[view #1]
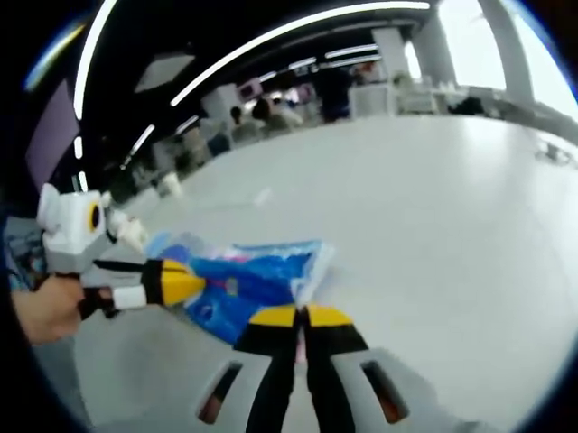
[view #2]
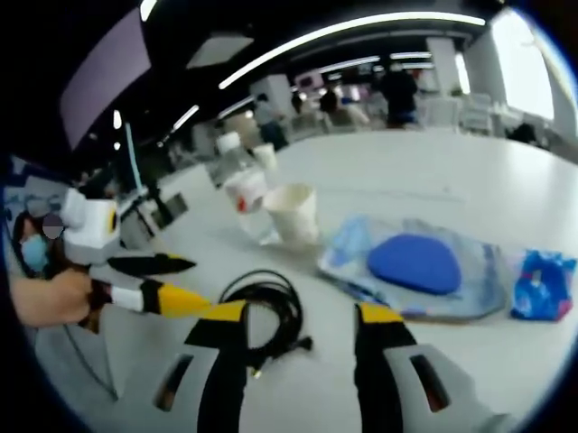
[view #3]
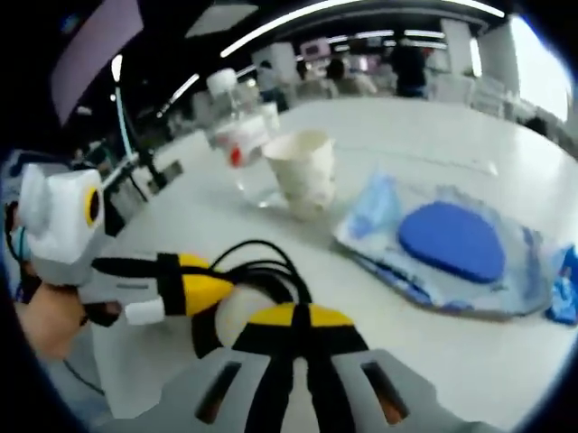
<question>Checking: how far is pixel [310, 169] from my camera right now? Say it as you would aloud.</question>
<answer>Sixteen centimetres.</answer>
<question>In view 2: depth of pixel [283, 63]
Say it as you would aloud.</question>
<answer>Four hundred three centimetres.</answer>
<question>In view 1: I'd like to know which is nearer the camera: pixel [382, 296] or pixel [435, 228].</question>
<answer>Pixel [382, 296].</answer>
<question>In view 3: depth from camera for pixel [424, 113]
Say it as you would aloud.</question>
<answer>Forty-three centimetres.</answer>
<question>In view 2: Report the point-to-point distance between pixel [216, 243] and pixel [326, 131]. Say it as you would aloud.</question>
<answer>Two hundred fifty-seven centimetres.</answer>
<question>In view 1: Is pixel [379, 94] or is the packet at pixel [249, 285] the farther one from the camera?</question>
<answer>Pixel [379, 94].</answer>
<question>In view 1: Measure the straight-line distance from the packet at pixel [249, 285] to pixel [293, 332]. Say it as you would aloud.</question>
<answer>Eight centimetres.</answer>
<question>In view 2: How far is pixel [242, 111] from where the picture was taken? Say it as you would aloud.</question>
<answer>Four hundred ninety-three centimetres.</answer>
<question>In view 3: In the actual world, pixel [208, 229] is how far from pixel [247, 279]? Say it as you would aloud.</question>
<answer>Twelve centimetres.</answer>
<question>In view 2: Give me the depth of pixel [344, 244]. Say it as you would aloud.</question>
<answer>Twenty-three centimetres.</answer>
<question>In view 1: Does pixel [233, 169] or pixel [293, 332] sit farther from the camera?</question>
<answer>Pixel [233, 169].</answer>
